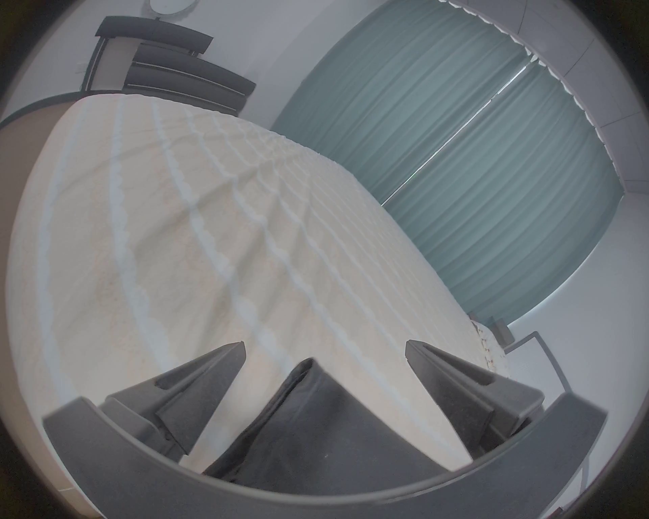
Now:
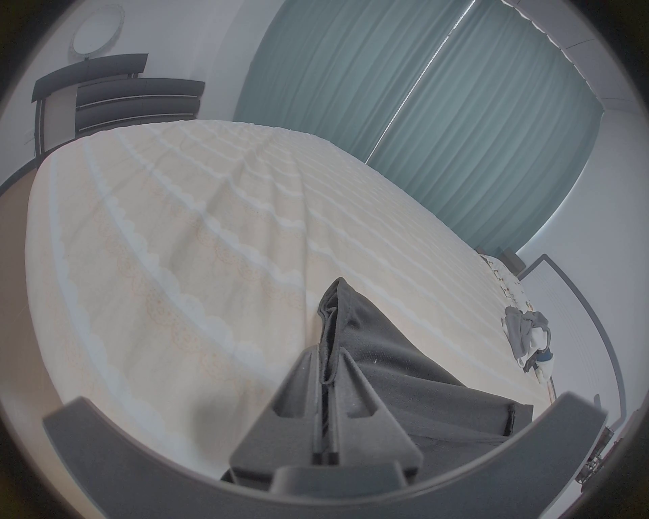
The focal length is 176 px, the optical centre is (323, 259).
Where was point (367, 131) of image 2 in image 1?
[391, 175]
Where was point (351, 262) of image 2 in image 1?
[330, 304]
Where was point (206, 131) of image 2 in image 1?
[235, 129]
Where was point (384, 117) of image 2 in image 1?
[411, 166]
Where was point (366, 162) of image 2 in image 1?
[382, 204]
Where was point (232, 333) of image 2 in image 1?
[168, 344]
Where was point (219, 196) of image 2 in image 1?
[217, 195]
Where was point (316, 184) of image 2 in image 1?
[323, 213]
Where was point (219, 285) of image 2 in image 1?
[176, 288]
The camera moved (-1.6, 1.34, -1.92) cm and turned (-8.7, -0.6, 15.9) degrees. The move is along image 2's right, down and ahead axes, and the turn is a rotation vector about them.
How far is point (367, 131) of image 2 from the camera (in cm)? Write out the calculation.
Match in image 1: (391, 175)
Lens distortion: too large to triangulate
Depth by eye ≈ 126.2 cm
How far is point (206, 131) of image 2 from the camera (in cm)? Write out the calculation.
Match in image 1: (235, 129)
Lens distortion: too large to triangulate
Depth by eye ≈ 33.1 cm
